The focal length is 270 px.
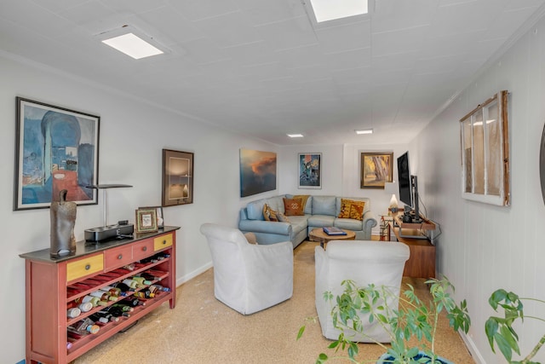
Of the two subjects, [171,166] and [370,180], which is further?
[370,180]

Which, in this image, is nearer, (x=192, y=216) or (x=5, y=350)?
(x=5, y=350)

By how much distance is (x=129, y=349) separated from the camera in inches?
86.0

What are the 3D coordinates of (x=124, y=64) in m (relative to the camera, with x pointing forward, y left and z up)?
(2.01, 1.11, 0.88)

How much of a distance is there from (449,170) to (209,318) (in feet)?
9.65

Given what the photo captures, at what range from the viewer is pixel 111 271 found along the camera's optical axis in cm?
234

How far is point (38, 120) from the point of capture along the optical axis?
2.02 m

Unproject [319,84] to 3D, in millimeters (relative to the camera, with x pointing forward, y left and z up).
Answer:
(2426, -427, 878)

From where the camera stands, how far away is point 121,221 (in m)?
2.51

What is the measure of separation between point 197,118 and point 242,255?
6.76 ft

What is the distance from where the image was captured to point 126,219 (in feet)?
9.12

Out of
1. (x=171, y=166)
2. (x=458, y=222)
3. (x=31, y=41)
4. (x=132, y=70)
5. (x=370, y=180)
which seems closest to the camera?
(x=31, y=41)

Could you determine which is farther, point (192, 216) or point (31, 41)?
point (192, 216)

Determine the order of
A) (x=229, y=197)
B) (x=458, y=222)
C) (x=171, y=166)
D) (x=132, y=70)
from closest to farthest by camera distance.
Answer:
(x=132, y=70) → (x=458, y=222) → (x=171, y=166) → (x=229, y=197)

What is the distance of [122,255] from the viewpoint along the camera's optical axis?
2.25 m

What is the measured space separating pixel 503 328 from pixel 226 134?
417 centimetres

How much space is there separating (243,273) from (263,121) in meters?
2.21

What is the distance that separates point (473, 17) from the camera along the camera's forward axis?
141 cm

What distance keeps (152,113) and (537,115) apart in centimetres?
325

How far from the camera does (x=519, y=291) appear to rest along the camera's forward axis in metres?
1.55

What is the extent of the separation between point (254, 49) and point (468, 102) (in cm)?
195

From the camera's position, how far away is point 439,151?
3.31 m

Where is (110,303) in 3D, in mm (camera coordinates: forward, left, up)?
(2201, 1331, -992)
